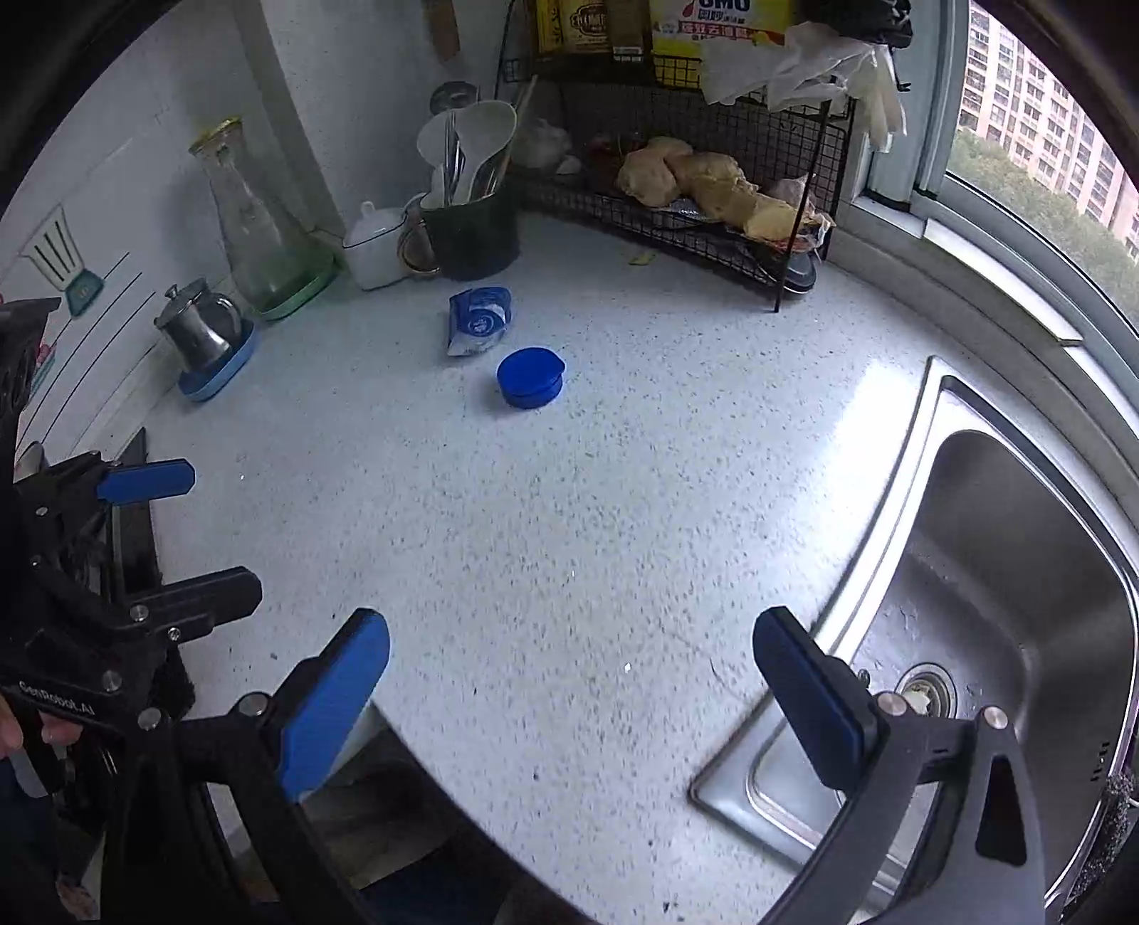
How wide does the hand have to open to take the blue cap at (527, 373) in cm? Digits only. 4.3
how far away is the blue cap at (527, 373) from the camera in this shot
Report lengths in cm. Digits only. 27.4
